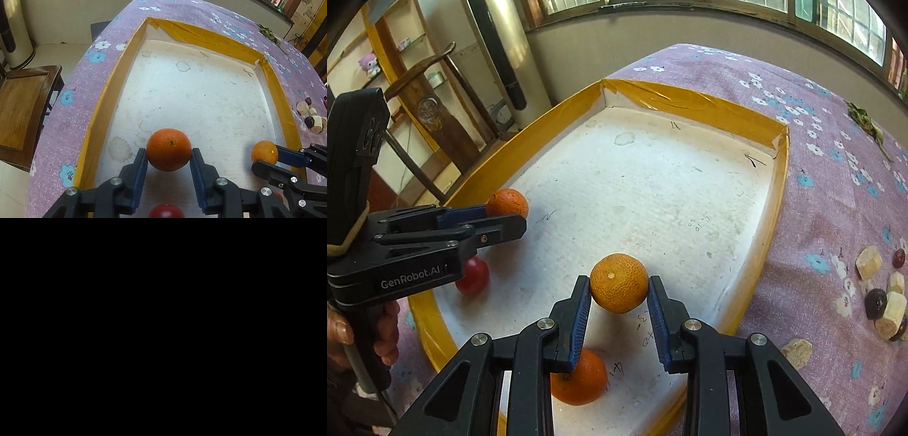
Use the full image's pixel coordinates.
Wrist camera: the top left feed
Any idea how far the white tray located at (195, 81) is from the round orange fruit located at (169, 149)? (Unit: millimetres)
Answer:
I'd say 125 millimetres.
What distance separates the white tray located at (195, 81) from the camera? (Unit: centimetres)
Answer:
The depth is 20.1 centimetres.
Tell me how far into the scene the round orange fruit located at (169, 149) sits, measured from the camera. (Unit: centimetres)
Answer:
About 10.3 centimetres from the camera.
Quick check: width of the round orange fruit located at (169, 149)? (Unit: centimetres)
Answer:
Just about 3.4 centimetres.
